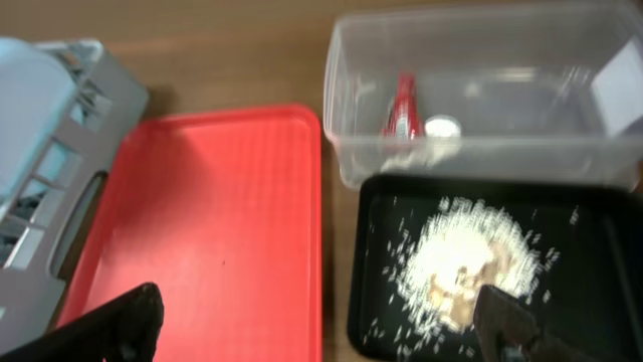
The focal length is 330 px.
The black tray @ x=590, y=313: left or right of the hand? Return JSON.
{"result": "right"}
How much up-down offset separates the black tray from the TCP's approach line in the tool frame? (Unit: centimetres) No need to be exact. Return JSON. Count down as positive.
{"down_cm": 16}
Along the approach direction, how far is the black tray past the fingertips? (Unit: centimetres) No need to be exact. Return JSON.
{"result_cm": 15}
